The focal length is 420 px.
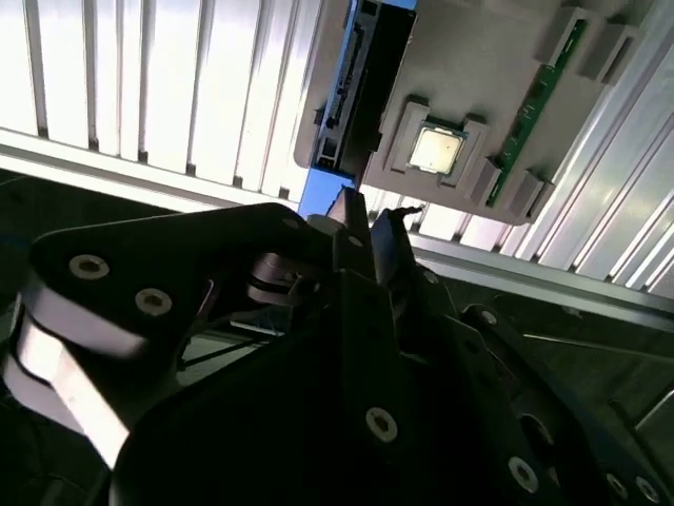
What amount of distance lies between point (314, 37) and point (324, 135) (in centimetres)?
15.7

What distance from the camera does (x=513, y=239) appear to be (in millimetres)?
373

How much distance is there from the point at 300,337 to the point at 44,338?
4.5cm

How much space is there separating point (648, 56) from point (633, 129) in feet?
0.169

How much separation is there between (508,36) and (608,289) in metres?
0.261

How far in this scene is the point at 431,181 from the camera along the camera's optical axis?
337 mm

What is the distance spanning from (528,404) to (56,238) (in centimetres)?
10.5

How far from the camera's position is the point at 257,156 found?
34.0 centimetres

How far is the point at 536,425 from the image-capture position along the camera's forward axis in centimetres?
9.5

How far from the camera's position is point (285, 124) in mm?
326

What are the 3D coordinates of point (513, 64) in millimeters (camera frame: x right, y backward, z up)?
(126, -294, 132)

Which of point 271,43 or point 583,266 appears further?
point 583,266

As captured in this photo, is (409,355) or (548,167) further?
(548,167)

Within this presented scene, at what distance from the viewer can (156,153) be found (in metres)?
0.341

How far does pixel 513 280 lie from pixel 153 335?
38.3 cm

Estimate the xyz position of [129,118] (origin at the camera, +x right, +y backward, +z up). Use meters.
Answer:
(-0.163, -0.326, 0.104)

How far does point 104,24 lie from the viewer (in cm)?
29.2

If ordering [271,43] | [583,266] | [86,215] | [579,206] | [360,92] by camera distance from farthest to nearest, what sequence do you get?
[86,215] > [583,266] > [579,206] > [271,43] > [360,92]

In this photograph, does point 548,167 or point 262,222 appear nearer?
point 262,222

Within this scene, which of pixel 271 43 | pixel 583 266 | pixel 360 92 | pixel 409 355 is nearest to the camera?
pixel 409 355

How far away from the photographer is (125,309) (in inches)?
2.66

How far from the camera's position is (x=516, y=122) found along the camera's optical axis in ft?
1.013

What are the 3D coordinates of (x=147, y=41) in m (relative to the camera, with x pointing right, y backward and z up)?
(-0.135, -0.297, 0.151)
